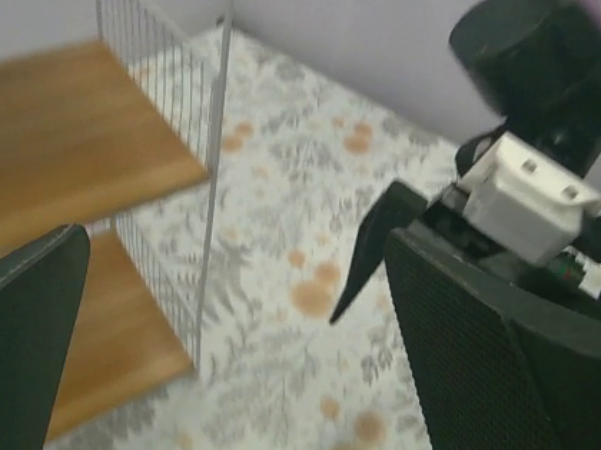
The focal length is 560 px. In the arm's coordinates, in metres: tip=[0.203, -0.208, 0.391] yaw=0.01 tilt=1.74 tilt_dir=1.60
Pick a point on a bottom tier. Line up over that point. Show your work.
Bottom tier: pixel (126, 350)
Spot straight below the gripper: below the image
Offset right in the image: about -0.062 m
Offset up in the image: about 0.182 m
Image right, in the arm's axes = (cos(yaw), sin(yaw)) = (cos(0.01), sin(0.01)) = (1.000, 0.010)
Image up, in the arm's axes = (-sin(yaw), cos(yaw)) = (-0.010, 1.000)
Move = offset right * image right + offset up * image up = -0.062 * (1.000, 0.010) + 0.182 * (-0.010, 1.000) = (-0.064, 0.181) m
New position = tip + move = (0.203, -0.208) + (-0.064, 0.181) = (0.139, -0.027) m
Length of the move = sqrt((-0.064)^2 + 0.181^2) = 0.192 m
Lined up before the move (within 0.02 m)? 0.192 >= 0.02, so no
